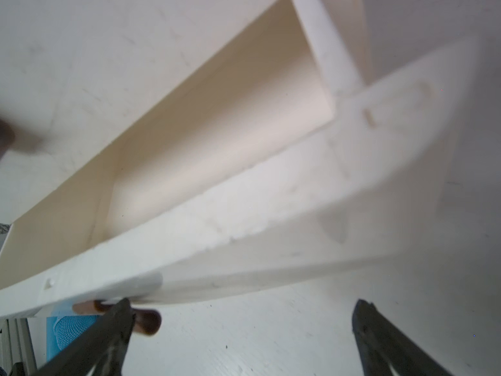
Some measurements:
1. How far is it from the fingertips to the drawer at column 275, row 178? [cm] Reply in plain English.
The gap between the jaw tips and the drawer at column 275, row 178 is about 7.1 cm.
